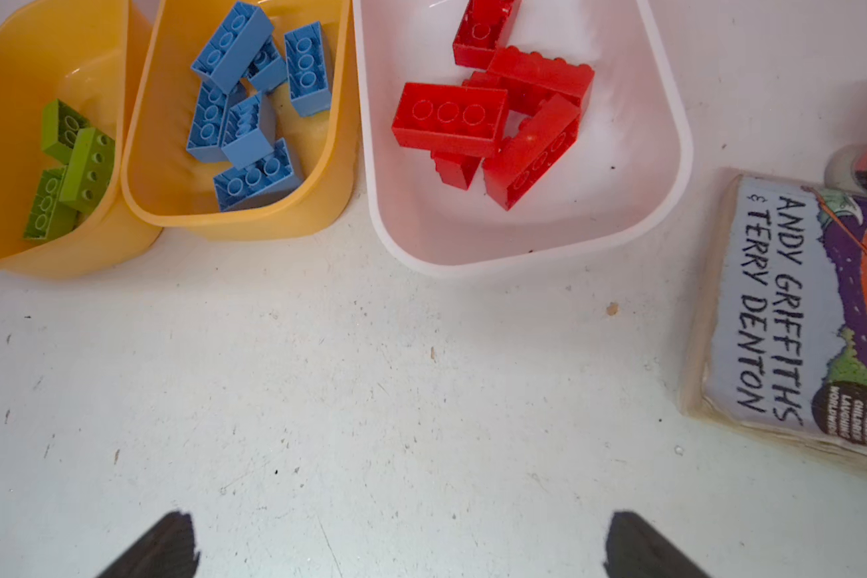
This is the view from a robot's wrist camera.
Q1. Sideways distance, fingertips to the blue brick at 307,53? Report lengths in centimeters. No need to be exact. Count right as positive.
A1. -7

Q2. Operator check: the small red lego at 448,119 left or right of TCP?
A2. right

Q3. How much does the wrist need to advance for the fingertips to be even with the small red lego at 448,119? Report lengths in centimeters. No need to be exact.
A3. 21

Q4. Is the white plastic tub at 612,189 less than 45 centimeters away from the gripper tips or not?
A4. Yep

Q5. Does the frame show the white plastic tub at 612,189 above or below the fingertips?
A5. Above

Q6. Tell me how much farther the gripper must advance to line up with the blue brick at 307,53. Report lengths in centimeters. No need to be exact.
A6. 33

